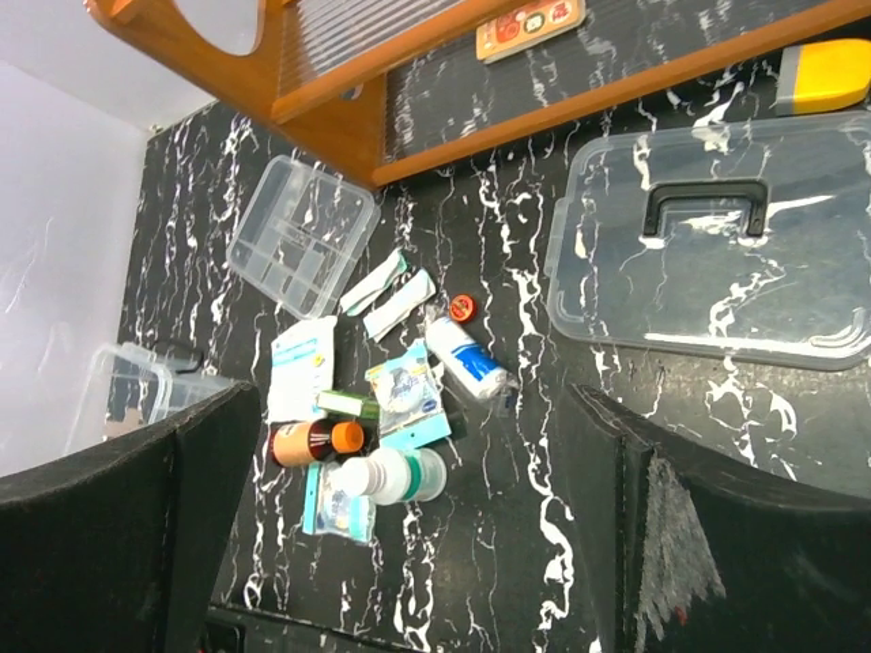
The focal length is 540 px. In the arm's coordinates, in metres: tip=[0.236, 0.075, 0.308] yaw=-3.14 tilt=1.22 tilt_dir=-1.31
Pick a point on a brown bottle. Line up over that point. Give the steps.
Brown bottle: pixel (304, 442)
Where the gripper would land: (651, 440)
Error right in the picture ≈ -0.310 m
Error up in the picture ≈ 0.007 m
Picture right, in the arm's axes = (cos(yaw), sin(yaw)) = (cos(-3.14), sin(-3.14)) = (-1.000, -0.002)
Picture up, in the arm's axes = (-sin(yaw), cos(yaw)) = (0.002, -1.000)
Move = error right × picture right + error up × picture up = -0.310 × (-1.000, -0.002) + 0.007 × (0.002, -1.000) = (0.310, -0.006) m
Goal = tip + move = (0.236, 0.075) + (0.310, -0.006) = (0.546, 0.069) m
Length of the move = √(0.310² + (-0.006)²) = 0.310 m
Lined up before the move (within 0.02 m)? 0.310 ≥ 0.02, so no
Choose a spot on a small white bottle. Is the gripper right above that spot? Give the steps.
Small white bottle: pixel (391, 475)
Where the gripper would land: (651, 440)
Error right in the picture ≈ -0.180 m
Error up in the picture ≈ -0.024 m
Picture right, in the arm's axes = (cos(yaw), sin(yaw)) = (cos(-3.14), sin(-3.14)) = (-1.000, -0.002)
Picture up, in the arm's axes = (-sin(yaw), cos(yaw)) = (0.002, -1.000)
Move = error right × picture right + error up × picture up = -0.180 × (-1.000, -0.002) + (-0.024) × (0.002, -1.000) = (0.180, 0.024) m
Goal = tip + move = (0.236, 0.075) + (0.180, 0.024) = (0.416, 0.099) m
Length of the move = √(0.180² + 0.024²) = 0.182 m
Lined up (within 0.02 m)? 0.182 ≥ 0.02, so no
